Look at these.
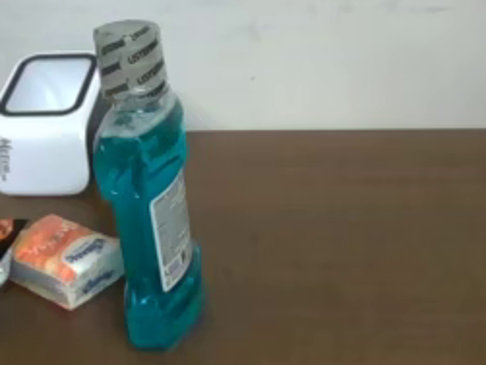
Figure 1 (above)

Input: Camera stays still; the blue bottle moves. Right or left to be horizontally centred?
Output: right
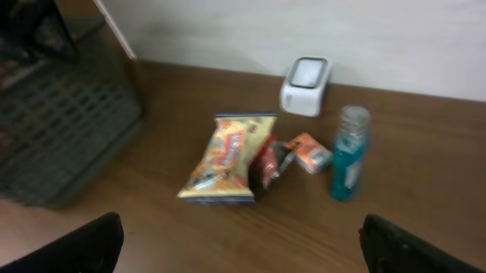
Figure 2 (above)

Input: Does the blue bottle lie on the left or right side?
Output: right
